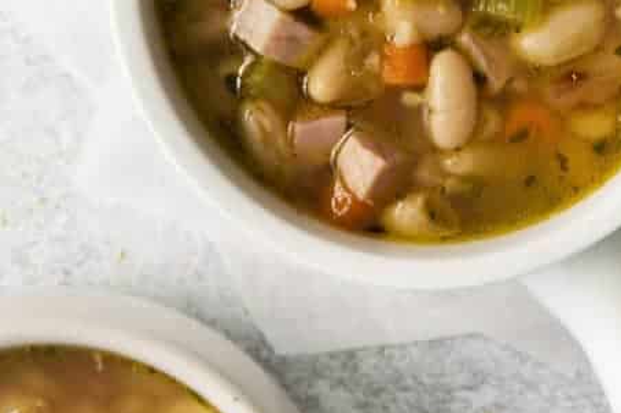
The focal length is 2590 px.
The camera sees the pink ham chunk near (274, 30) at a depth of 50.6 cm.
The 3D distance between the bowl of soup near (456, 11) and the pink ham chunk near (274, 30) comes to 3.6 cm.
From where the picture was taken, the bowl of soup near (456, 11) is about 51.0 cm away.
